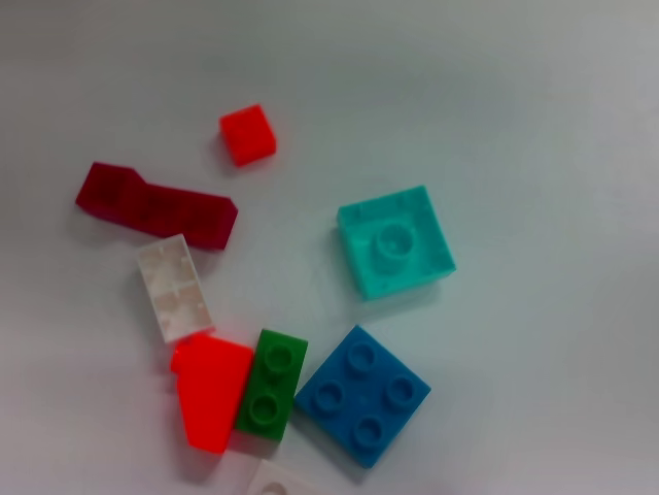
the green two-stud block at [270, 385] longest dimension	0.03 m.
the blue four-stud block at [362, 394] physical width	0.03 m.
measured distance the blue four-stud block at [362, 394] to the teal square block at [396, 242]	0.05 m.
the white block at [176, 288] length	0.03 m.
